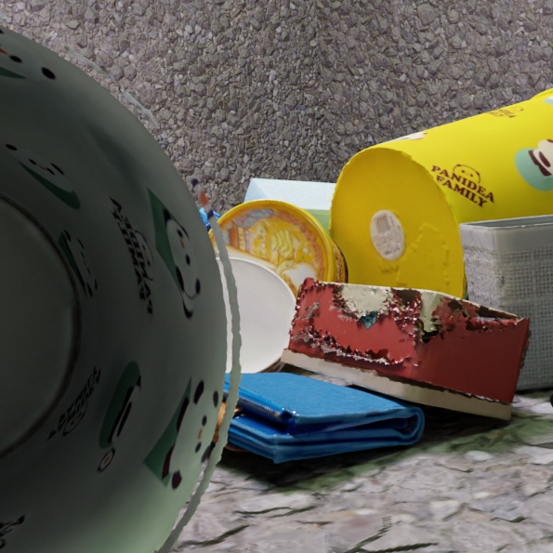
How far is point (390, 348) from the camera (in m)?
0.53
